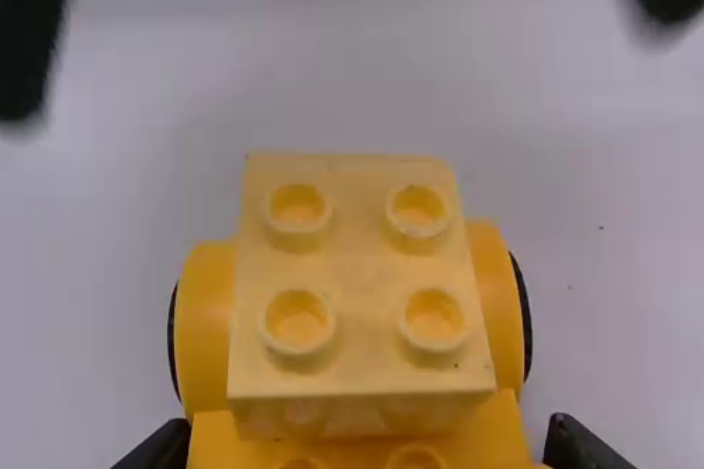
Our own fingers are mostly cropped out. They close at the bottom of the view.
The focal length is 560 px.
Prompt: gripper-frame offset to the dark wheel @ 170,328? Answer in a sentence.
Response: The move is 3.5 centimeters left, 1.8 centimeters up and 1.0 centimeters forward.

